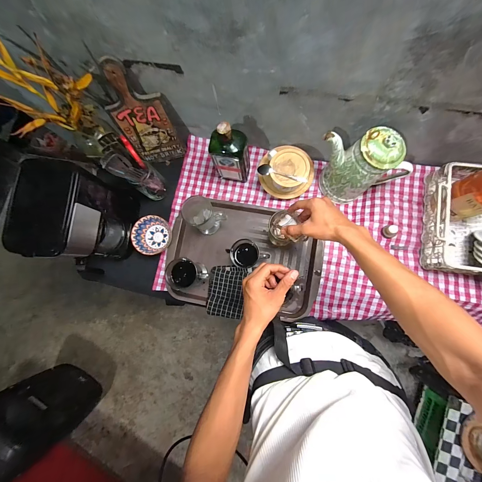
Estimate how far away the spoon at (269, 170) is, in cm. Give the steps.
Edge pixels: (256, 169), (306, 179)
True span across the line of sight ≈ 12.8 cm
Span in the image = √((306 − 256)² + (179 − 169)²) = 51 px
Focal length ≈ 230 px
Distance = focal length × true span / span in the image = 230 × 12.8 / 51 = 57.7 cm
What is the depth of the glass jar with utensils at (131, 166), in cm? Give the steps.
Edge pixels: (99, 136), (160, 200)
True span across the line of sight ≈ 22.9 cm
Span in the image = √((160 − 99)² + (200 − 136)²) = 88 px
Distance = focal length × true span / span in the image = 230 × 22.9 / 88 = 59.9 cm
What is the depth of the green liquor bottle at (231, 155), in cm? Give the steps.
Edge pixels: (228, 123), (228, 179)
True span across the line of sight ≈ 14.6 cm
Span in the image = 179 − 123 = 56 px
Distance = focal length × true span / span in the image = 230 × 14.6 / 56 = 60.0 cm
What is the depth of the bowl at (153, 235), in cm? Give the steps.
Edge pixels: (130, 235), (171, 235)
True span across the line of sight ≈ 11.8 cm
Span in the image = 171 − 130 = 41 px
Distance = focal length × true span / span in the image = 230 × 11.8 / 41 = 66.2 cm
